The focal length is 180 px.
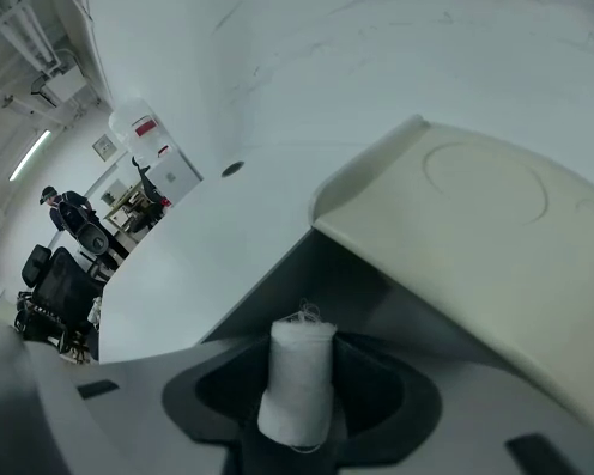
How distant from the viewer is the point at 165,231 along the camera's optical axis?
0.343 meters

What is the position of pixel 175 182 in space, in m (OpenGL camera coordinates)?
(-0.830, 0.382, -1.087)

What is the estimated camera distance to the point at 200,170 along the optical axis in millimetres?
1048

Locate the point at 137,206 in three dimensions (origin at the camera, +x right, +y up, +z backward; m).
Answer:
(-2.006, 0.408, -1.843)

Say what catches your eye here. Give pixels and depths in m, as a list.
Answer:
- small white spool [298, 383]: 0.084 m

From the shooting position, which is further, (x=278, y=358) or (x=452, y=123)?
(x=452, y=123)

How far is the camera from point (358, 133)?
0.248 metres

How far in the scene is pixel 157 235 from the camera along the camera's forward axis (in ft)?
1.167

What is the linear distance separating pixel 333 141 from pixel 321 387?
12.98 inches

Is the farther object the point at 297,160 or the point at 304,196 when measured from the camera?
the point at 297,160

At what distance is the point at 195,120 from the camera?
572 millimetres

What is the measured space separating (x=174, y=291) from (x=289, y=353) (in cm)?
19.1

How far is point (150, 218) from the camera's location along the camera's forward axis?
1801mm

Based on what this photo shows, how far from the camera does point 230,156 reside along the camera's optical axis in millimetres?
610

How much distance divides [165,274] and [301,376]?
0.251m

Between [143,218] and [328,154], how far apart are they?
2352mm

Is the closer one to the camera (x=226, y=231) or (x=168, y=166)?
(x=226, y=231)

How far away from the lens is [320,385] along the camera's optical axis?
85 mm
